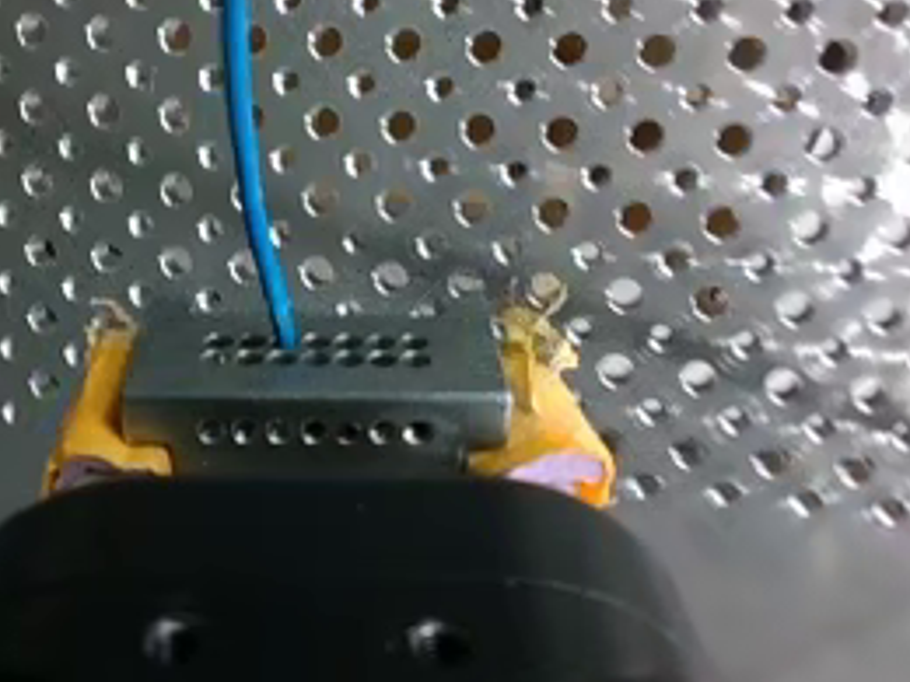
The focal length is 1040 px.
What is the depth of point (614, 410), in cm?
27.4
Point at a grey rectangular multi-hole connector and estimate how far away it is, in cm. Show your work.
Location: (383, 400)
Opposite edges: (124, 391), (509, 391)
Apparent size = 509 - 124 = 385 px
Real size: about 4.3 cm
Distance from the camera = focal length * real size / apparent size = 1040 * 4.3 / 385 = 11.6 cm
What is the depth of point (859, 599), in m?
0.273
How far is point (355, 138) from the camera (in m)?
0.271
